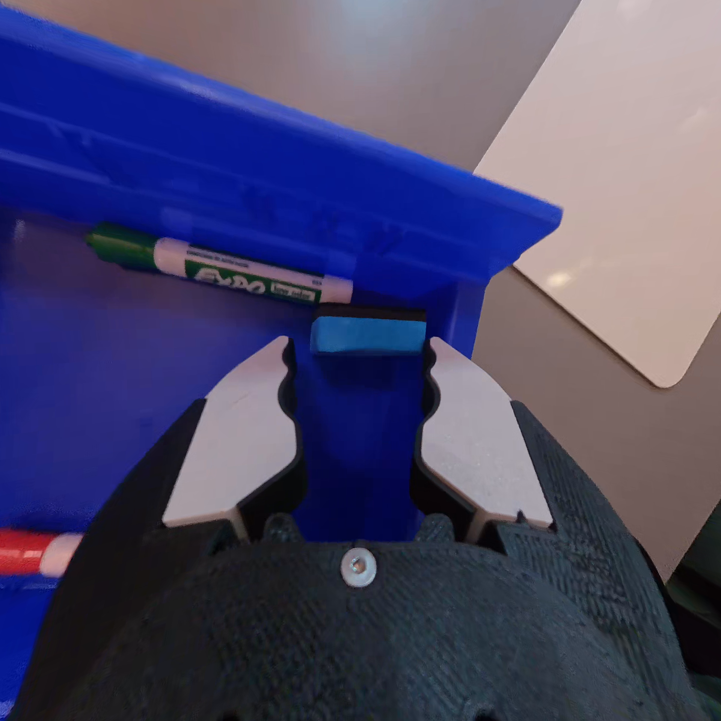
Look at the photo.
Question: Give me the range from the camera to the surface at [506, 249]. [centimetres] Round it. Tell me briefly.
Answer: The camera sees the surface at [506, 249] at a depth of 11 cm.

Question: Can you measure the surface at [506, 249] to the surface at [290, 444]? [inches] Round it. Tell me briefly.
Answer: From the surface at [506, 249] to the surface at [290, 444] it is 4 in.

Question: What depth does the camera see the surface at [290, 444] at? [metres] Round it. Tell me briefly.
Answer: In camera coordinates, the surface at [290, 444] has a depth of 0.08 m.

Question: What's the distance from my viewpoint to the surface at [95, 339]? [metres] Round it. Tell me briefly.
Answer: The z-distance from the camera to the surface at [95, 339] is 0.15 m.

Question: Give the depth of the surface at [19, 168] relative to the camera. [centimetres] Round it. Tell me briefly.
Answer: The surface at [19, 168] appears at a camera distance of 10 cm.

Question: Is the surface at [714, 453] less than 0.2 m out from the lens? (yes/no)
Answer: No

